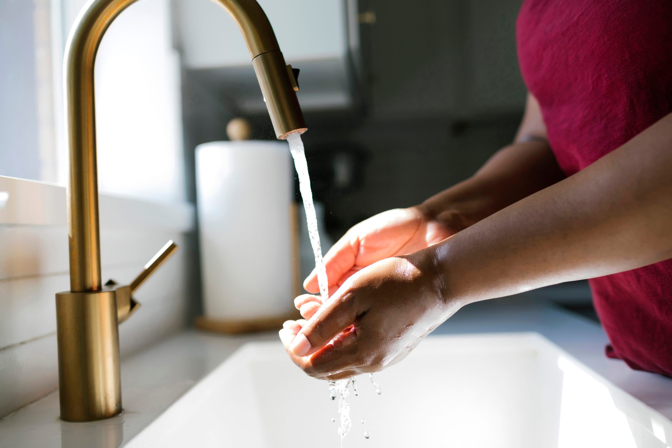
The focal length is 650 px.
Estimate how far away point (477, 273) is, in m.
0.492
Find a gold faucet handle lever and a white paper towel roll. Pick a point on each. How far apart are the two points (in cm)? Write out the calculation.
Gold faucet handle lever: at (154, 265), depth ≈ 64.3 cm
White paper towel roll: at (245, 228), depth ≈ 97.2 cm
Difference across the image ≈ 5.5 cm
Depth difference = 97.2 - 64.3 = 32.9 cm
Distance = √(difference across the image² + depth difference²) = √(5.5² + 32.9²) = 33.4 cm
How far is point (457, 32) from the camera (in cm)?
120.9
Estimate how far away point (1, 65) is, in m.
0.738
